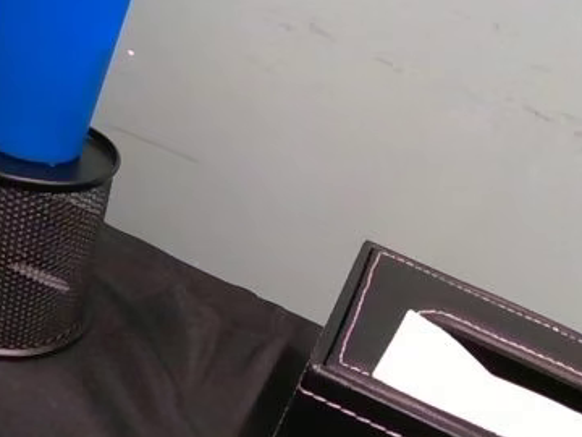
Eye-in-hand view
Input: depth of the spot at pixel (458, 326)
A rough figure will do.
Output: roughly 279 millimeters
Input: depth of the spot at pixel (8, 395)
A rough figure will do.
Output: roughly 278 millimeters
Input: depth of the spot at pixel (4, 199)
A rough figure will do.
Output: roughly 257 millimeters
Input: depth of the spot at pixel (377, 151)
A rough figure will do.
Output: roughly 682 millimeters
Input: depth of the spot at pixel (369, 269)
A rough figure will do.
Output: roughly 302 millimeters
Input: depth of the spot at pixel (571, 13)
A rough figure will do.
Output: roughly 601 millimeters
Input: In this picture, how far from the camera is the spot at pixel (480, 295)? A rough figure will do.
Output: roughly 316 millimeters
